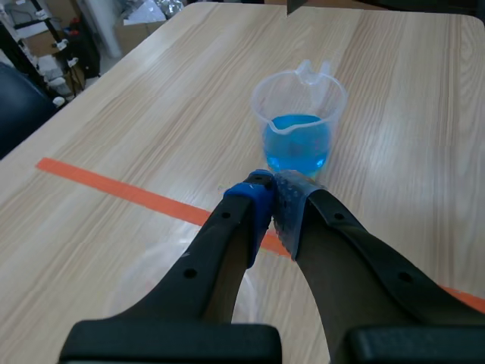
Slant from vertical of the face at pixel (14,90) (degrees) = 29
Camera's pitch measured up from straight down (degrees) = 40
